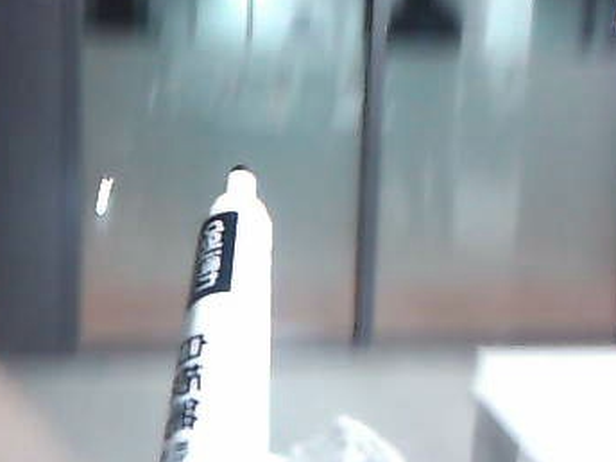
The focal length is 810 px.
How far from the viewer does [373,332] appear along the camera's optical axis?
10.090ft

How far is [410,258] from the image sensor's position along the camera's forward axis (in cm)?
303.7

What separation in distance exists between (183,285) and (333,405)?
664 mm

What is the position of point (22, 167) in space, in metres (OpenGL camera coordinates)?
(-0.943, 0.209, -2.649)

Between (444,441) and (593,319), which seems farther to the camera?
(593,319)

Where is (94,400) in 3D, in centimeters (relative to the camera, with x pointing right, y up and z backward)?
(-70.3, -55.4, -269.7)

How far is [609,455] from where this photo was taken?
0.814m

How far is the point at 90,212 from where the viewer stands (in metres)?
2.757

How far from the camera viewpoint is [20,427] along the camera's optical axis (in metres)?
2.479

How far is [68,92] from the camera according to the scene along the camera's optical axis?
2.622 metres

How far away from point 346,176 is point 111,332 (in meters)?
0.999

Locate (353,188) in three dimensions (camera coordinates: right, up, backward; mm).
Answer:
(163, 151, -2908)

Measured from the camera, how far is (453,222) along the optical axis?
3024 mm

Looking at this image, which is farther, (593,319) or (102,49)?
(593,319)

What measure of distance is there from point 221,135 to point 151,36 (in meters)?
0.402

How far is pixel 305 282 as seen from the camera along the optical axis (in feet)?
9.790

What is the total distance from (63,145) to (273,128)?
2.316ft

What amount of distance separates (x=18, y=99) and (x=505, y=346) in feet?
6.554

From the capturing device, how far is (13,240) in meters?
2.710
